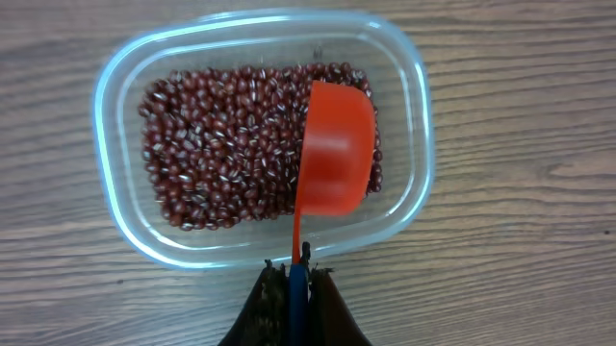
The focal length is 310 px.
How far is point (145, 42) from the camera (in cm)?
20.1
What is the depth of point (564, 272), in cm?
26.1
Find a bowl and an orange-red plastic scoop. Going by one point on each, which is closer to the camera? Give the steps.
Bowl: pixel (264, 37), depth ~ 21.4 cm
Orange-red plastic scoop: pixel (339, 133), depth ~ 14.0 cm
Compare the depths: 14.0 < 21.4
Answer: orange-red plastic scoop
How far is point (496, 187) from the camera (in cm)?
24.7
